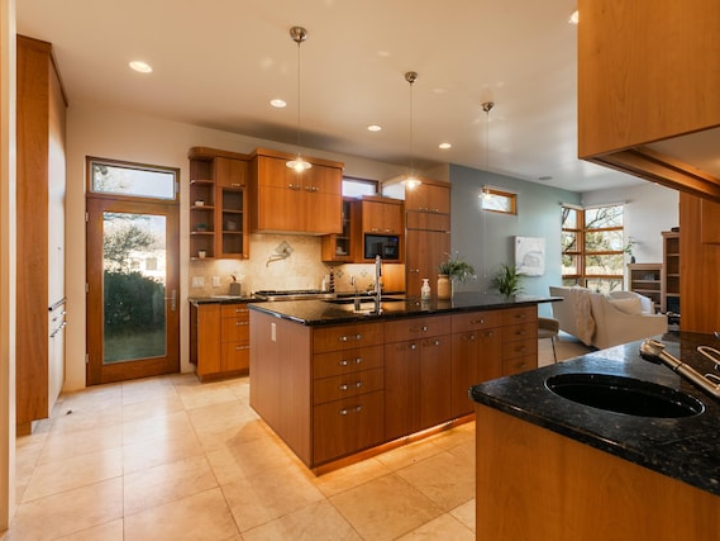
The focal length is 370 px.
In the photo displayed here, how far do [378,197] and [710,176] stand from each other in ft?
14.7

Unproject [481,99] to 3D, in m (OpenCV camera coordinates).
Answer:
(1.28, -1.80, 3.83)

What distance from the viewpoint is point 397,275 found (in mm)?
5786

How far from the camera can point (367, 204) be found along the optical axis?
5.40 m

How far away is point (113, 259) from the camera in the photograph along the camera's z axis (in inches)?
167

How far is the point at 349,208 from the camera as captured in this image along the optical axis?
552cm

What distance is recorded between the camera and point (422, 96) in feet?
12.5

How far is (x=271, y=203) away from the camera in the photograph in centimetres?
455

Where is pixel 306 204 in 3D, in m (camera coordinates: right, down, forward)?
(-0.68, -0.85, 4.80)

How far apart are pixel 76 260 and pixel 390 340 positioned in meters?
3.58

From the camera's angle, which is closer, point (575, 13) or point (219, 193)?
point (575, 13)

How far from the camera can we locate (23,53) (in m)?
2.92

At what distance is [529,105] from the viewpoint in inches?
156

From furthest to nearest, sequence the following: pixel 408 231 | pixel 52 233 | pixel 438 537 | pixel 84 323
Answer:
1. pixel 408 231
2. pixel 84 323
3. pixel 52 233
4. pixel 438 537

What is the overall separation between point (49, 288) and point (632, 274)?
30.1 feet

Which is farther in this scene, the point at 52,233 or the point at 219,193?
the point at 219,193

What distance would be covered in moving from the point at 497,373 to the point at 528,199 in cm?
538

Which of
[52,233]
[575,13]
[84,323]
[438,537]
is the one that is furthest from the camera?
[84,323]

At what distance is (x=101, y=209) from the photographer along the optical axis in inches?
164

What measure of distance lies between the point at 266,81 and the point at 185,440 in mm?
3142

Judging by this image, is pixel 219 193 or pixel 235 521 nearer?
pixel 235 521

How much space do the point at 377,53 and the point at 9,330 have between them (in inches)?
120

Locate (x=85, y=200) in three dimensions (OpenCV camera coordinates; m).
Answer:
(-2.91, -0.74, 4.07)
